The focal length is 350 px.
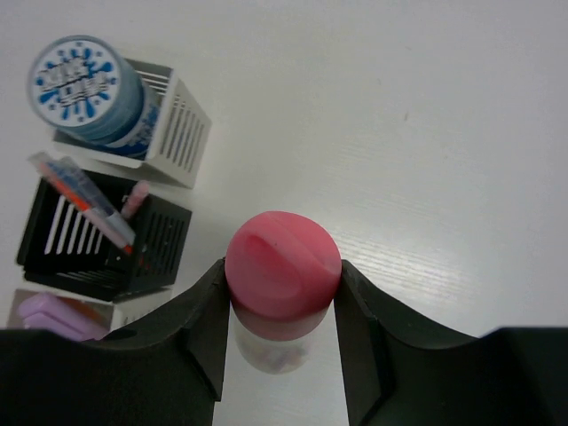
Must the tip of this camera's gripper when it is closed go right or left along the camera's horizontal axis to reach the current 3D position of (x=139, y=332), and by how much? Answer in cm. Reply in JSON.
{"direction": "left", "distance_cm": 3.0}

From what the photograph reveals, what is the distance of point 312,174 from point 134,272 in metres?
0.19

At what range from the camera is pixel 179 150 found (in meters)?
0.30

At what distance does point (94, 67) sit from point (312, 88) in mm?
207

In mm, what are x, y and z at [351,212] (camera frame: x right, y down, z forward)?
(61, -5, 345)

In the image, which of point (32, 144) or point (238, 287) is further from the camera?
point (32, 144)

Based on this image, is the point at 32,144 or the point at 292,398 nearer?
the point at 292,398

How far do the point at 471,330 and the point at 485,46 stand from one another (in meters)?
0.29

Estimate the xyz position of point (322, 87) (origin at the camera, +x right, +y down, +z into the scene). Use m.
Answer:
(0.033, -0.134, 0.361)

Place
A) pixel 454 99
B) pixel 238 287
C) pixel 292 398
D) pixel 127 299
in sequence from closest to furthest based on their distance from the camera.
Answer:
pixel 238 287 → pixel 127 299 → pixel 292 398 → pixel 454 99

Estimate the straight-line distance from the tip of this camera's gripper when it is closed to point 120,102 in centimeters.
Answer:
16.0

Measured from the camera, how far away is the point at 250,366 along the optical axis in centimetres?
33.1

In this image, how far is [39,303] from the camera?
23.1 cm

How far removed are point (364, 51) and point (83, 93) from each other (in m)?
0.27

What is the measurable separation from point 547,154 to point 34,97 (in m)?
0.44

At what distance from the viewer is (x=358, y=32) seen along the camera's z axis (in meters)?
0.37

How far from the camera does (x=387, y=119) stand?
0.35 m

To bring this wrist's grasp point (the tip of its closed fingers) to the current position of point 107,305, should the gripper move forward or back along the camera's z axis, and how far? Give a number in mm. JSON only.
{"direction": "forward", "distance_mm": 115}

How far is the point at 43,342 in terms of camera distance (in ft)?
0.12

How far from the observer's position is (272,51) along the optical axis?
0.37 m

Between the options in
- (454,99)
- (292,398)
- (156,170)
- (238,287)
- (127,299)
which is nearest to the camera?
(238,287)

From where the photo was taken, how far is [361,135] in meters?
0.35

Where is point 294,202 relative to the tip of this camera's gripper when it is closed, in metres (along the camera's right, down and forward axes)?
(0.007, -0.036, 0.200)

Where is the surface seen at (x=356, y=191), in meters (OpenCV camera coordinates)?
(0.065, -0.026, 0.348)

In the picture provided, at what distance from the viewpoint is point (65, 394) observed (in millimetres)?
41

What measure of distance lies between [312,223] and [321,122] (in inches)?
9.88

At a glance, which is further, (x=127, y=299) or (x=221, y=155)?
(x=221, y=155)
